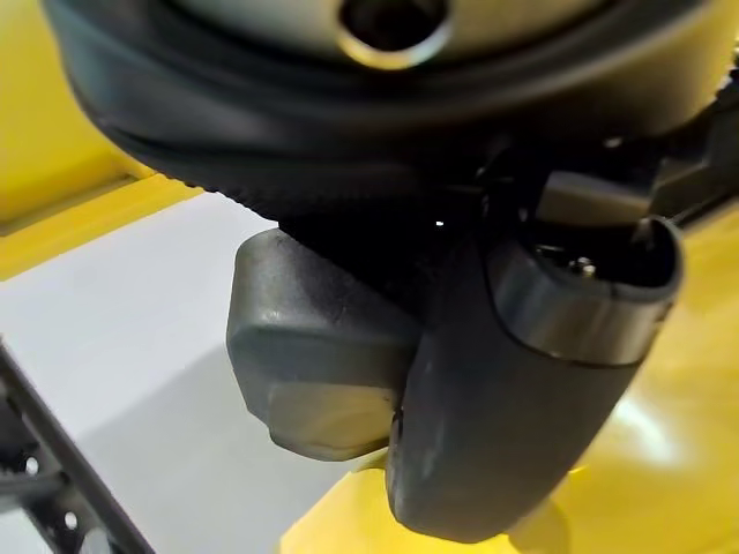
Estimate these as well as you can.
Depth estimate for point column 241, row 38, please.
around 4.5 centimetres
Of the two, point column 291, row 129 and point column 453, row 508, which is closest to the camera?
point column 291, row 129
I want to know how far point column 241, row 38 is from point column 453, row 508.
around 10.0 centimetres
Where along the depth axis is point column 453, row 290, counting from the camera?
around 6.7 centimetres
